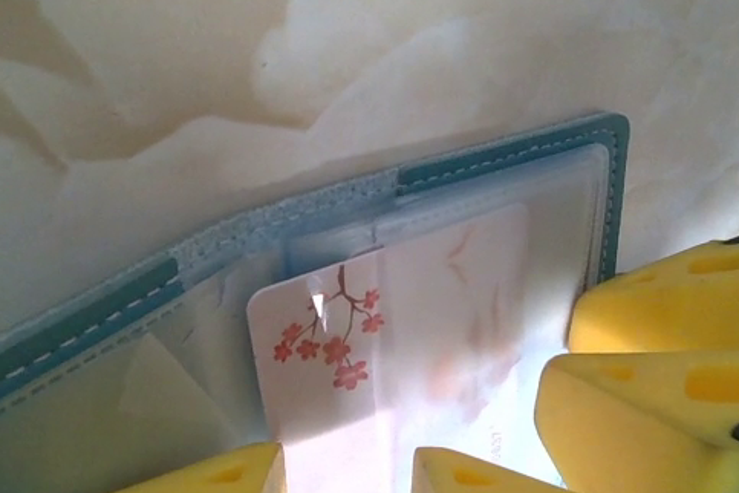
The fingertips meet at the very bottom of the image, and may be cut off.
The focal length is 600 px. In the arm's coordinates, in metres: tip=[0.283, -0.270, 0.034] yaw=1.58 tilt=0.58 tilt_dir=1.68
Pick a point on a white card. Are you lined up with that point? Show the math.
White card: at (326, 343)
Where the gripper would land: (320, 442)
Offset right in the image ≈ 0.002 m
Offset up in the image ≈ 0.018 m
Image right, in the arm's axes = (cos(yaw), sin(yaw)) = (cos(1.58), sin(1.58)) = (-0.009, 1.000)
Image up, in the arm's axes = (-sin(yaw), cos(yaw)) = (-1.000, -0.009)
Move = offset right × image right + offset up × image up = 0.002 × (-0.009, 1.000) + 0.018 × (-1.000, -0.009) = (-0.018, 0.002) m
New position = tip + move = (0.283, -0.270) + (-0.018, 0.002) = (0.265, -0.268) m
Distance to move = √((-0.018)² + 0.002²) = 0.018 m
Lined up (within 0.02 m)? 0.018 < 0.02, so yes
